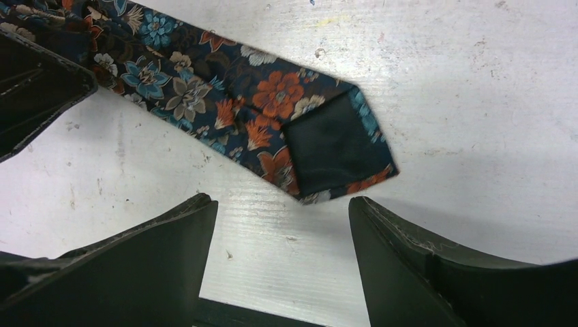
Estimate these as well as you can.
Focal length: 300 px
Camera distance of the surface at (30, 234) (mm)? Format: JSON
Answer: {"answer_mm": 281}
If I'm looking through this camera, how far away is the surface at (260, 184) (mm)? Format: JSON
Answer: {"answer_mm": 201}
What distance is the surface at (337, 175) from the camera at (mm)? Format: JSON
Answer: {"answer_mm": 180}
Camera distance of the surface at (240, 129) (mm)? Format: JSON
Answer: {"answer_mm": 192}
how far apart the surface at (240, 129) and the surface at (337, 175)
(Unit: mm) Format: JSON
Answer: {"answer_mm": 68}
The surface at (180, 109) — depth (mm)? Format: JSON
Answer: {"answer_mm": 201}
